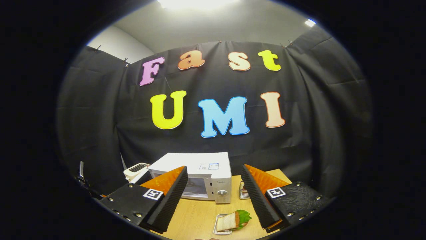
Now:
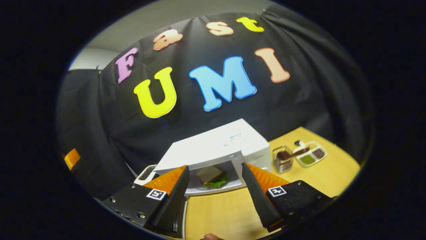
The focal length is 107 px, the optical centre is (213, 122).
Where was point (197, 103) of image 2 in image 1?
[197, 128]
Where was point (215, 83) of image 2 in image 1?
[216, 117]
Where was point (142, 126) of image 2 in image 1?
[148, 130]
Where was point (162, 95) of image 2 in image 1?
[172, 113]
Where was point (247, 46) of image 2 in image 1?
[256, 87]
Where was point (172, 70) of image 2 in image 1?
[186, 95]
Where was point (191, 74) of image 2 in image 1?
[199, 104]
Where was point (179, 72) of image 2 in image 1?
[191, 97]
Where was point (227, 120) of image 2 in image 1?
[216, 149]
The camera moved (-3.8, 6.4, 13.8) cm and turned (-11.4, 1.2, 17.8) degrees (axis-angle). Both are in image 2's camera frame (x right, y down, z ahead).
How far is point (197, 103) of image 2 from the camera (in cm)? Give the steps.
Match in image 1: (197, 128)
Lens distortion: small
Corrected for the turn = (197, 128) rotated by (11.4, -1.2, -17.8) degrees = (194, 112)
Disparity in y = 112 - 103 = 9 px, too small to triangulate
Depth ≈ 59.6 cm
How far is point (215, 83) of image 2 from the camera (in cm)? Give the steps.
Match in image 1: (216, 117)
Lens distortion: too large to triangulate
Depth ≈ 57.4 cm
